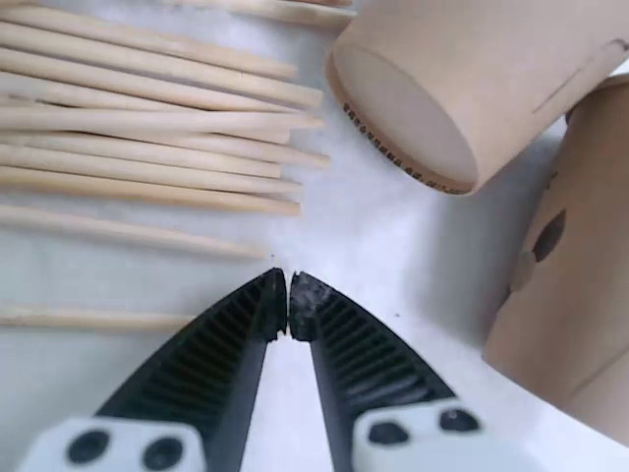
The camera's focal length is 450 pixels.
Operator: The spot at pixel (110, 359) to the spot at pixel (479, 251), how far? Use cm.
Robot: ~13.4 cm
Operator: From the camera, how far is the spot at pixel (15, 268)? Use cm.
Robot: About 13.4 cm.
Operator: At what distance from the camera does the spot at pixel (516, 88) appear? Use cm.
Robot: Maybe 10.6 cm.
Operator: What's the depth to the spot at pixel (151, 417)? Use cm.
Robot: It's 8.5 cm away.
